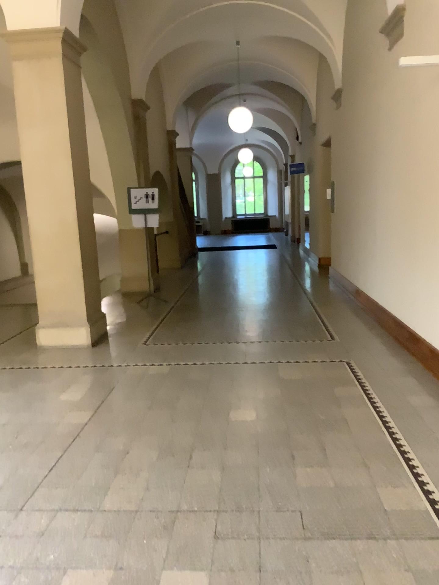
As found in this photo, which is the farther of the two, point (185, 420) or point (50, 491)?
point (185, 420)

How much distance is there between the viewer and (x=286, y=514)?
7.65 ft

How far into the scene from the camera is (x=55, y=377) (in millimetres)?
4398

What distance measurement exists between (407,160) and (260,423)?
2935mm

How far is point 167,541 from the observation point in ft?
7.12

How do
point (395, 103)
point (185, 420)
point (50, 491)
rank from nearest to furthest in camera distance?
point (50, 491) → point (185, 420) → point (395, 103)

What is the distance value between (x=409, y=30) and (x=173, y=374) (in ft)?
12.2

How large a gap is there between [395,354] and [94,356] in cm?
295

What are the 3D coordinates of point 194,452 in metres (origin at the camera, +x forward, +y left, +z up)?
(2.95, 0.15, -1.00)

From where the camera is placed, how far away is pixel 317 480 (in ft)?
8.57

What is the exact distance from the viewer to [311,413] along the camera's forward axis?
3422 millimetres

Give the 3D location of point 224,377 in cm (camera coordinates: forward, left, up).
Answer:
(424, -5, -79)

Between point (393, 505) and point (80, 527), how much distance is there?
150cm

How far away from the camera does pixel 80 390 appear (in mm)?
4035

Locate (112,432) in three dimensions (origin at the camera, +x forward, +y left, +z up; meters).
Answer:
(3.27, 0.71, -0.97)

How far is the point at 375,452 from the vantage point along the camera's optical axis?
9.43 ft

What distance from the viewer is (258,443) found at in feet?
9.93

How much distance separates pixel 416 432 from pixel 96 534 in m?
1.97

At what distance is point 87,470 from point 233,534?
1.01 m

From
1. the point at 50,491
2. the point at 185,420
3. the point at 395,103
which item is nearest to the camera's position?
the point at 50,491

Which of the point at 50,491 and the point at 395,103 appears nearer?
the point at 50,491

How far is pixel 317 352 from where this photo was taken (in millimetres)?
4723
